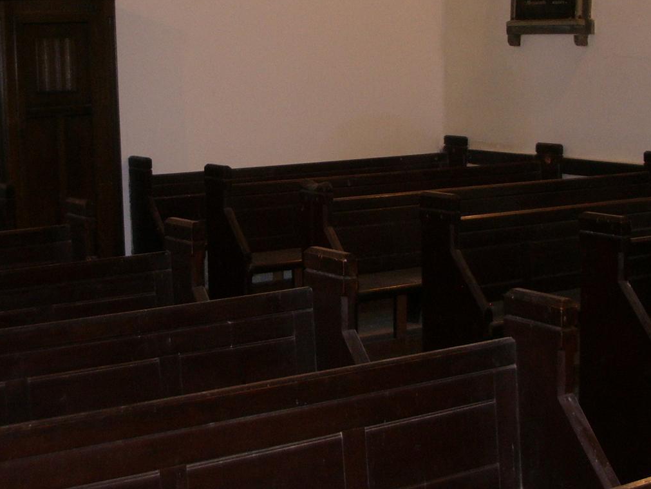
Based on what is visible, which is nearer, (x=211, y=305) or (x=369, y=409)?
(x=369, y=409)

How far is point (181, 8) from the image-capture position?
7097 millimetres

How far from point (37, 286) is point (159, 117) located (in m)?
3.74

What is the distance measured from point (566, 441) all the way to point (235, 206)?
3587mm

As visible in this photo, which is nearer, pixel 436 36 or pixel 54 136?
pixel 54 136

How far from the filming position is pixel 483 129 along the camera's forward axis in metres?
7.97

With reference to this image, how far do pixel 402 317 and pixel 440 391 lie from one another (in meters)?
2.84

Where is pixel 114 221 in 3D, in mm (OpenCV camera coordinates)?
(-1336, -146, 6526)

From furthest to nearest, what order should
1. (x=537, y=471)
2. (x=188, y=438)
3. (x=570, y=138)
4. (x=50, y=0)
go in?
1. (x=570, y=138)
2. (x=50, y=0)
3. (x=537, y=471)
4. (x=188, y=438)

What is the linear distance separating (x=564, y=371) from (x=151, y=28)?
5.12 meters

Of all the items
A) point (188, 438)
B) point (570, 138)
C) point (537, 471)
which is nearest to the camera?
point (188, 438)

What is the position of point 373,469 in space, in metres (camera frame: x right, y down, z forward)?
(0.11, 0.51, 2.41)

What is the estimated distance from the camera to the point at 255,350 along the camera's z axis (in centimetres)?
309

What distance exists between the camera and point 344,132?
789cm

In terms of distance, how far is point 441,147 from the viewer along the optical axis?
8.27 m

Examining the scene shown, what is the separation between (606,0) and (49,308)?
4.93 m

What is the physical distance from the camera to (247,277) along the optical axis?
5.49 metres

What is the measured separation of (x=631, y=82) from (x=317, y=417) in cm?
511

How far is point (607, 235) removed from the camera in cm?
380

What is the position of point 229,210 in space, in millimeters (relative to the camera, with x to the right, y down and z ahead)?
(-529, -188, 5715)

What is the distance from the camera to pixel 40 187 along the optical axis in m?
6.21

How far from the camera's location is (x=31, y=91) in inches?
240
